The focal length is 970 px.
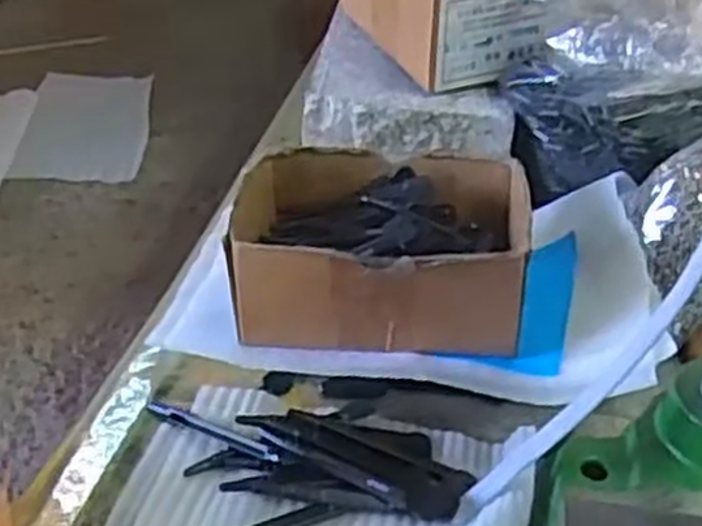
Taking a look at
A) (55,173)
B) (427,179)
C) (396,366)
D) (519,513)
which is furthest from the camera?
(55,173)

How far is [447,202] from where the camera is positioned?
0.603 m

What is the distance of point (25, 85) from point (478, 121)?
134.7 centimetres

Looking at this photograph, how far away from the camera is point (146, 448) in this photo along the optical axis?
48.2cm

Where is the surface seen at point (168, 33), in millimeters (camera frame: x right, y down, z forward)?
(-373, -471, 2000)

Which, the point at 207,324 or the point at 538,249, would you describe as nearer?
the point at 207,324

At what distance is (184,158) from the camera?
1640mm

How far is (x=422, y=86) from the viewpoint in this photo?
64.3 cm

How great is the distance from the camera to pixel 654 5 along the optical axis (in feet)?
1.917

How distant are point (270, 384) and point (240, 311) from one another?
0.043 meters

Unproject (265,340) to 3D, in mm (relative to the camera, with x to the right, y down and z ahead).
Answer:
(-47, 42, 533)

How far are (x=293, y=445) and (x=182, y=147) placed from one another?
49.76 inches

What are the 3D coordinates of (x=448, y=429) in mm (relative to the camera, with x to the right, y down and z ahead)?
(51, 87, 507)

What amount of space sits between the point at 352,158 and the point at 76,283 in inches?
34.28

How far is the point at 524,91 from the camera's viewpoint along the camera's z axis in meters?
0.622

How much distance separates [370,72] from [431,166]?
4.14 inches

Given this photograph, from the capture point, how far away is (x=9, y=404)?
4.021 ft

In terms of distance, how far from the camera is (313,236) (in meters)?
0.566

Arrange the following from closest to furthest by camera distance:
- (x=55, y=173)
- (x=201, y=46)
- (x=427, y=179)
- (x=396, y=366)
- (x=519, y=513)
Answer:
(x=519, y=513)
(x=396, y=366)
(x=427, y=179)
(x=55, y=173)
(x=201, y=46)

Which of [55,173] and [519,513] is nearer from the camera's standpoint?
[519,513]

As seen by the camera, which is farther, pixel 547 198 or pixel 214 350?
pixel 547 198

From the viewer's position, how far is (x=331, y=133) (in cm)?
64.1

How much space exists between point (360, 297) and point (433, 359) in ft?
0.174
